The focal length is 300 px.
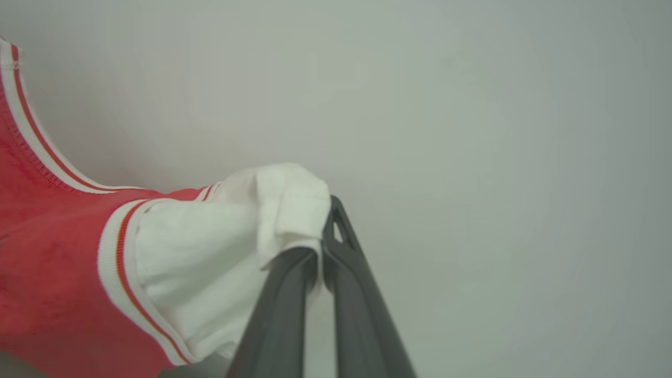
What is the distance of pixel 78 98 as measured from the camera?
0.904 feet

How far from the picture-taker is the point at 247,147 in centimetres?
29.3

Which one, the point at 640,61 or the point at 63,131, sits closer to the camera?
the point at 640,61

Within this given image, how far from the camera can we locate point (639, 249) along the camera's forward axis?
29.9 centimetres

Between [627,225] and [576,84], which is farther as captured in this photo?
[627,225]

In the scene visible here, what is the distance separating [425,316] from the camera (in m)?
0.332

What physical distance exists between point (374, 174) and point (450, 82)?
0.106 m

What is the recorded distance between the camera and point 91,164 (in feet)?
1.003

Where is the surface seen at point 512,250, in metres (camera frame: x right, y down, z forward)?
(0.173, 0.061, 0.298)

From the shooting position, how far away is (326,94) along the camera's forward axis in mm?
268

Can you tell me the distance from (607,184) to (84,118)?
0.519 meters

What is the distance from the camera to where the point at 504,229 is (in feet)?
0.985

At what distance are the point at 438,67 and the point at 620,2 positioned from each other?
0.122 meters

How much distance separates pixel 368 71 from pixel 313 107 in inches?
2.28

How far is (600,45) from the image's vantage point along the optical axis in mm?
226

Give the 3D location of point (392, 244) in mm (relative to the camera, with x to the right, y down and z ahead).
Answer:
(63, 62, 332)

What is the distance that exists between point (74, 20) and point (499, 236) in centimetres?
45.6

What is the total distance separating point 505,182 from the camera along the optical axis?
29.4 centimetres

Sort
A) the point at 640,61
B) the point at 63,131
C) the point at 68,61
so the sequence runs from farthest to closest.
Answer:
the point at 63,131 → the point at 68,61 → the point at 640,61

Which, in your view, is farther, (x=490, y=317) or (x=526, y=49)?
(x=490, y=317)

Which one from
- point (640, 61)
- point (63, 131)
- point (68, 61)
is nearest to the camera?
point (640, 61)

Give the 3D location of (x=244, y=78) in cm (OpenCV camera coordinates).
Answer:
(-8.5, -10.2, 26.4)

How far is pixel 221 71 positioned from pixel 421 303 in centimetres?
31.6
